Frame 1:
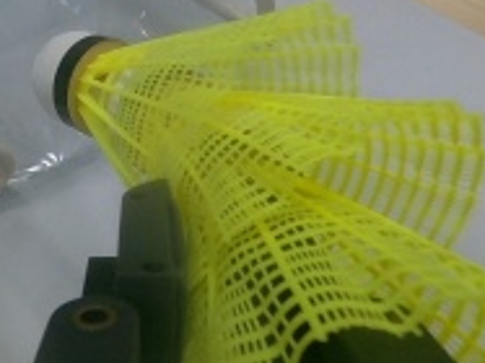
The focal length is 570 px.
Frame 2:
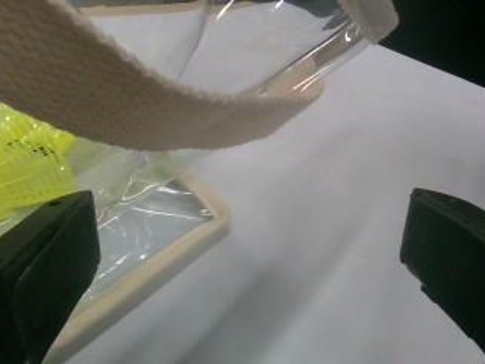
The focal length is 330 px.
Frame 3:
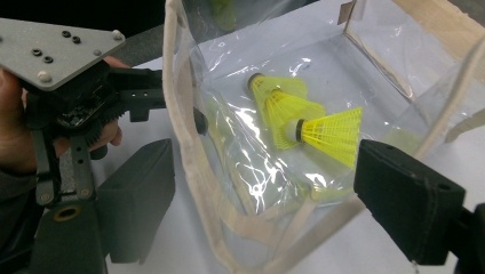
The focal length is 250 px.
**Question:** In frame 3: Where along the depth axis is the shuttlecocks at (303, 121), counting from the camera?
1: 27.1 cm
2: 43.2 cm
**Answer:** 1

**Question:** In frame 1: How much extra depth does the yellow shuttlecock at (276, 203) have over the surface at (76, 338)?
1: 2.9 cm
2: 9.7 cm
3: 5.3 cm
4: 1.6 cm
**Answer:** 1

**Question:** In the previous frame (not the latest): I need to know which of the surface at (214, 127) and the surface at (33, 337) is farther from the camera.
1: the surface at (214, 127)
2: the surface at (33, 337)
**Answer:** 1

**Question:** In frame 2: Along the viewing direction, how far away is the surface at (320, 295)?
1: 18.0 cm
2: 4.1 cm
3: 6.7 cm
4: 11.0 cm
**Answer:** 1

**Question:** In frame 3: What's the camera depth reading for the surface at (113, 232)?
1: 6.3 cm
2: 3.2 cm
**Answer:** 1

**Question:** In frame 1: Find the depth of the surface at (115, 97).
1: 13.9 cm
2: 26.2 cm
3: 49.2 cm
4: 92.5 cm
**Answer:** 1

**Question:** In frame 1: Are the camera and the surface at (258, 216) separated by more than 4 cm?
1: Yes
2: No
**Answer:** 1

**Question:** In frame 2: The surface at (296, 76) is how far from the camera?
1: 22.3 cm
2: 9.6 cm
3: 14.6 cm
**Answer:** 3

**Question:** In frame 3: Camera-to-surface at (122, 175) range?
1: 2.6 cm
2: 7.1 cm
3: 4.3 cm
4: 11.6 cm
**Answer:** 2

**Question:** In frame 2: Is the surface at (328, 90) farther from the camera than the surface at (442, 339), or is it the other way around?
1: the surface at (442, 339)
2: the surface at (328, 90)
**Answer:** 2

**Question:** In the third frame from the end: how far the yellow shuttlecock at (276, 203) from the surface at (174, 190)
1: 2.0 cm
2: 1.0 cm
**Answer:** 1

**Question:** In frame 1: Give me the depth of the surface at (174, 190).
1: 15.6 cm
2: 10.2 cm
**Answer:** 2

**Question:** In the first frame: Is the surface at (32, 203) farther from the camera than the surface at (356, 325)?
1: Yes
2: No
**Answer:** 1

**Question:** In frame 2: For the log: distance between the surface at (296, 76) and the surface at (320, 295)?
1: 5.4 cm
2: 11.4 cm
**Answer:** 2

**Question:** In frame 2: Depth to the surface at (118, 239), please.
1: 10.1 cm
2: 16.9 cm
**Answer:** 2

